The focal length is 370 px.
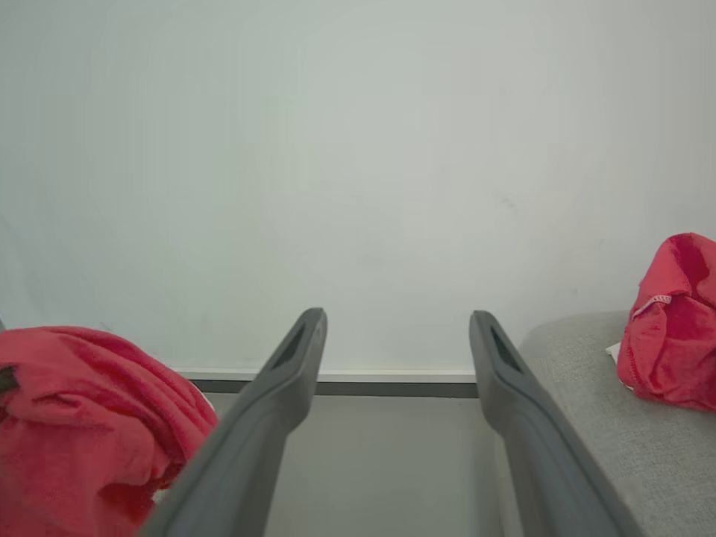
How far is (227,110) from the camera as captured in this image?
646mm

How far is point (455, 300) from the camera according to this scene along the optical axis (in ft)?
2.245

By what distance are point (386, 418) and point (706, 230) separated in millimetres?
680

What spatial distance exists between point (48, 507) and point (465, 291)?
61.4 centimetres

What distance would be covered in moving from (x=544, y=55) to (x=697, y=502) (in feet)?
1.829

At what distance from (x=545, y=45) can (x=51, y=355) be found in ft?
2.074

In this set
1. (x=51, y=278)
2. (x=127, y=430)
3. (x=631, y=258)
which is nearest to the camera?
(x=127, y=430)

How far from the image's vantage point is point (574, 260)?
60.4 cm

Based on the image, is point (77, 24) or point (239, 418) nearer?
point (239, 418)

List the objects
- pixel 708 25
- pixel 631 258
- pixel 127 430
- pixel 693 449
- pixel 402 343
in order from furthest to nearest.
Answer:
pixel 402 343, pixel 631 258, pixel 708 25, pixel 693 449, pixel 127 430

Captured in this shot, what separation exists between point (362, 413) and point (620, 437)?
589mm

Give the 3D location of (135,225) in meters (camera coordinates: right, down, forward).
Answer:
(-0.435, -0.082, 0.772)

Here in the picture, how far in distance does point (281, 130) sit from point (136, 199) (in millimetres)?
329

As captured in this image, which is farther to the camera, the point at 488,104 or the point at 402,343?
the point at 402,343

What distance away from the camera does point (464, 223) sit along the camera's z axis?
0.625 metres

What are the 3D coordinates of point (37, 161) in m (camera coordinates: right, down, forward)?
(-0.613, -0.204, 0.767)

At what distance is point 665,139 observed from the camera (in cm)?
50.5

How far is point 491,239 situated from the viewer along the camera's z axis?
626mm

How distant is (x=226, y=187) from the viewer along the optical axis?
27.52 inches

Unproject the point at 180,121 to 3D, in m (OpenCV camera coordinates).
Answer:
(-0.300, -0.247, 0.672)

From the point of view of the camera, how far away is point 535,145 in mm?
555

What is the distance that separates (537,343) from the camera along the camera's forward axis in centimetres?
41.5
